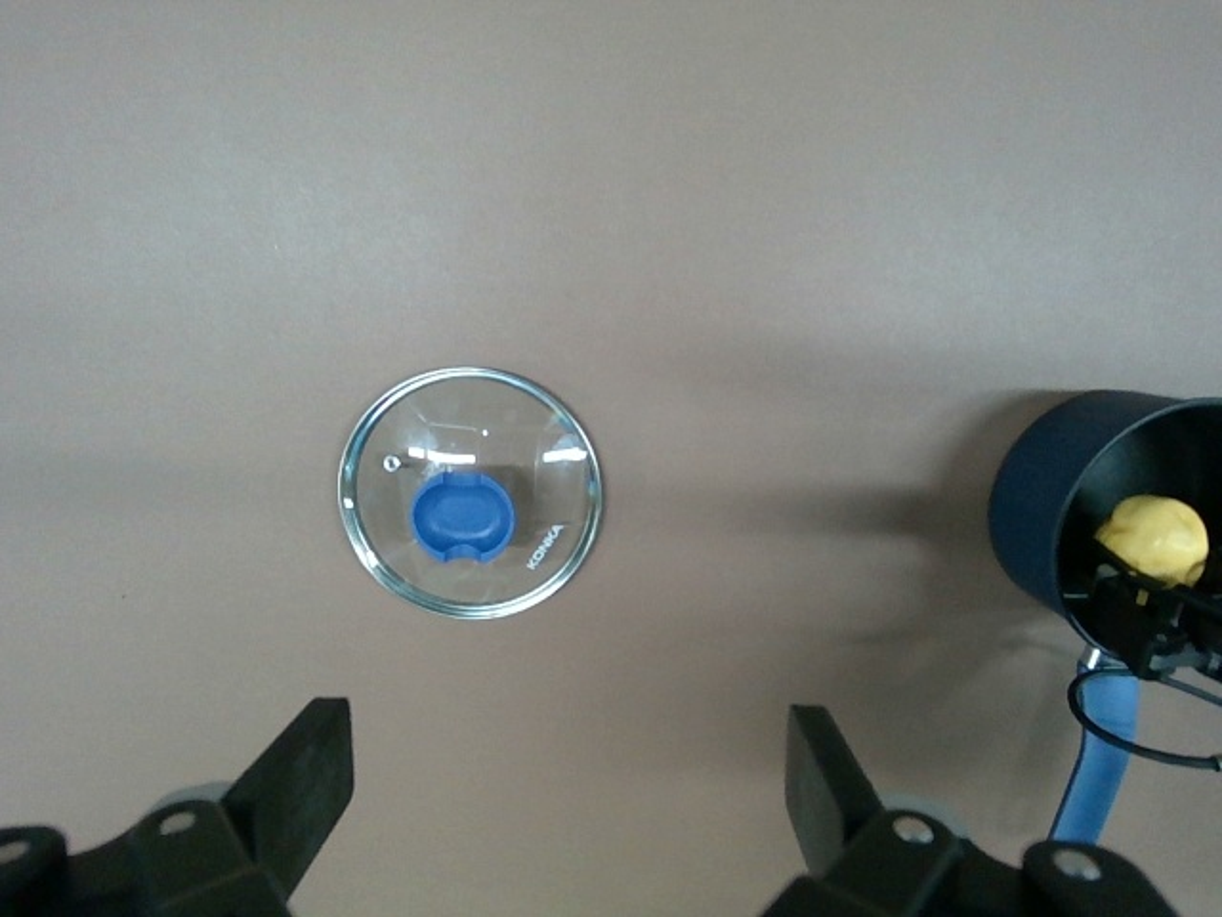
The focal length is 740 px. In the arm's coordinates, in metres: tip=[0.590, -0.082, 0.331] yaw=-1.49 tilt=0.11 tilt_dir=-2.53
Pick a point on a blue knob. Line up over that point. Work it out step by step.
Blue knob: at (464, 516)
Where the gripper would land: (572, 468)
Gap right in the picture ≈ -0.065 m
Gap up in the picture ≈ -0.019 m
Picture right, in the arm's axes = (cos(yaw), sin(yaw)) = (cos(-1.49), sin(-1.49)) = (0.081, -0.997)
Picture up, in the arm's axes = (-sin(yaw), cos(yaw)) = (0.997, 0.081)
Move = gap right * picture right + gap up * picture up = -0.065 * (0.081, -0.997) + (-0.019) * (0.997, 0.081) = (-0.024, 0.063) m
Goal = tip + move = (0.590, -0.082) + (-0.024, 0.063) = (0.566, -0.019) m
Length of the move = sqrt((-0.024)^2 + 0.063^2) = 0.067 m
Lined up to begin with (within 0.02 m)? 0.067 >= 0.02, so no
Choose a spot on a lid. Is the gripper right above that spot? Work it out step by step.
Lid: at (468, 472)
Where the gripper would land: (572, 468)
Gap right in the picture ≈ -0.068 m
Gap up in the picture ≈ 0.000 m
Picture right, in the arm's axes = (cos(yaw), sin(yaw)) = (cos(-1.49), sin(-1.49)) = (0.081, -0.997)
Picture up, in the arm's axes = (-sin(yaw), cos(yaw)) = (0.997, 0.081)
Move = gap right * picture right + gap up * picture up = -0.068 * (0.081, -0.997) + 0.000 * (0.997, 0.081) = (-0.006, 0.068) m
Goal = tip + move = (0.590, -0.082) + (-0.006, 0.068) = (0.584, -0.014) m
Length of the move = sqrt((-0.006)^2 + 0.068^2) = 0.068 m
Lined up (within 0.02 m)? 0.068 >= 0.02, so no
